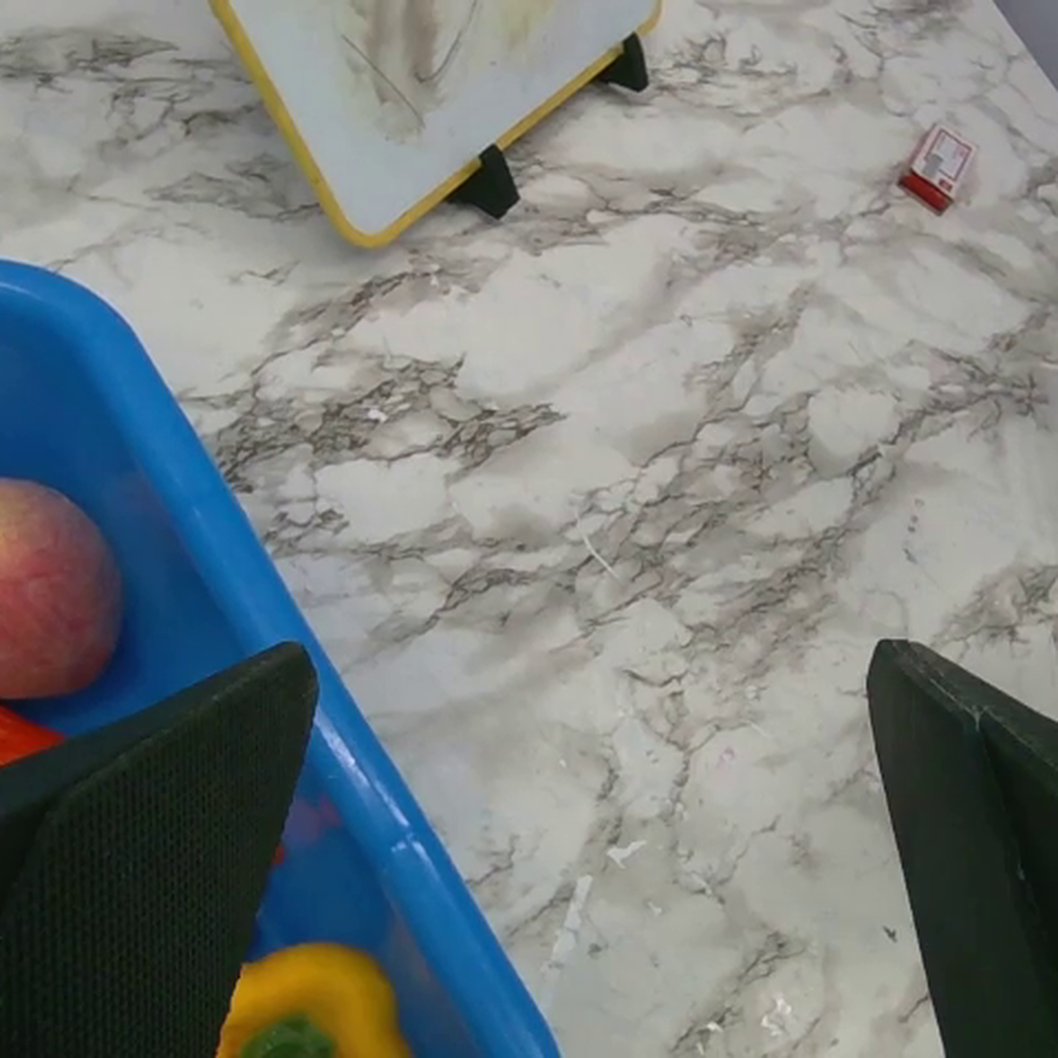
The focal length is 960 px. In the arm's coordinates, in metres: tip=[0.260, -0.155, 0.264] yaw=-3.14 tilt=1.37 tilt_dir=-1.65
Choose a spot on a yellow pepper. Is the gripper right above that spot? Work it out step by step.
Yellow pepper: at (314, 997)
Where the gripper would land: (438, 817)
Gap right in the image ~ -0.023 m
Gap up in the image ~ -0.043 m
Image right, in the arm's axes = (cos(yaw), sin(yaw)) = (cos(-3.14), sin(-3.14)) = (-1.000, -0.002)
Image up, in the arm's axes = (-sin(yaw), cos(yaw)) = (0.002, -1.000)
Move = gap right * image right + gap up * image up = -0.023 * (-1.000, -0.002) + (-0.043) * (0.002, -1.000) = (0.023, 0.043) m
Goal = tip + move = (0.260, -0.155) + (0.023, 0.043) = (0.283, -0.112) m
Length of the move = sqrt(0.023**2 + 0.043**2) = 0.049 m
Lined up (within 0.02 m)? 0.049 >= 0.02, so no
